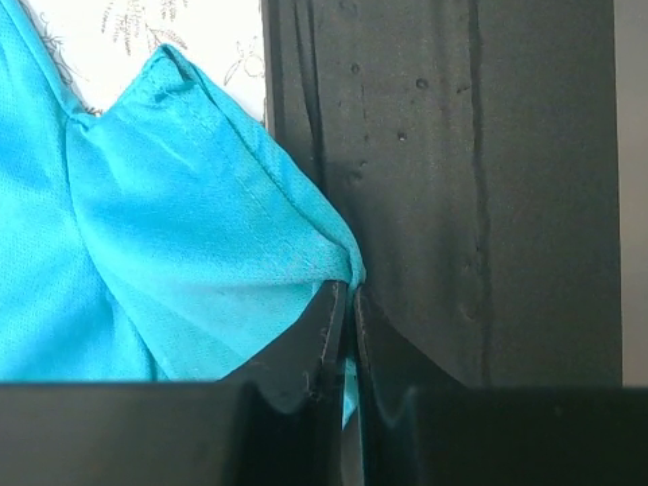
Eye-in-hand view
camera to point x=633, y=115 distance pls 19.9 centimeters
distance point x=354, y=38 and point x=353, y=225 7.4 centimeters
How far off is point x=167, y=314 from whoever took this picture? 20.2 centimeters
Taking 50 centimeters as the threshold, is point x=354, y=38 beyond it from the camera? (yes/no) no
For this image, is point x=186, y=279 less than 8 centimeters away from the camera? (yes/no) no
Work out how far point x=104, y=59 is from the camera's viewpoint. 21.3 centimeters
